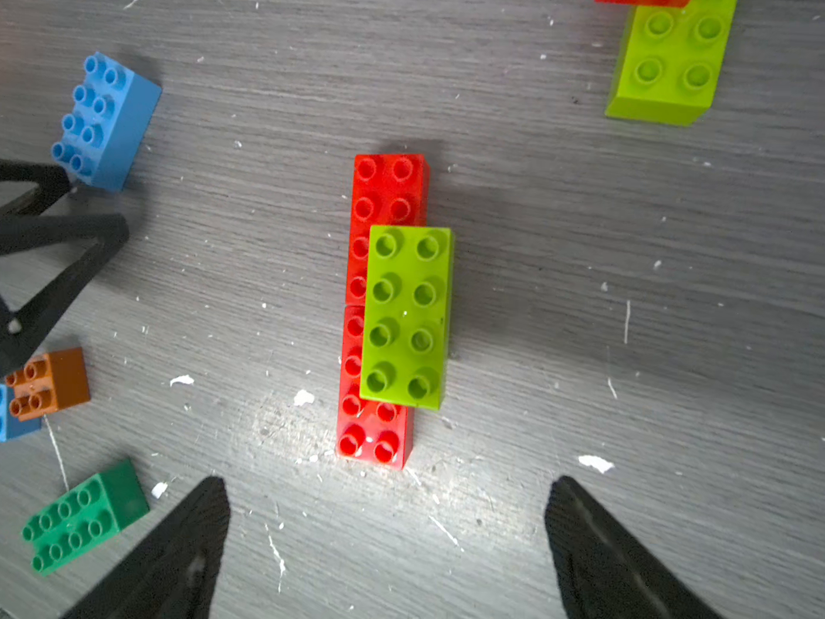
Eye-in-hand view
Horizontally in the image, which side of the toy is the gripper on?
right

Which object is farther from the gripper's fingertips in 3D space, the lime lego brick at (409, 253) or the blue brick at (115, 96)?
blue brick

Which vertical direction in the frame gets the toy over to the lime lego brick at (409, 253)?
up

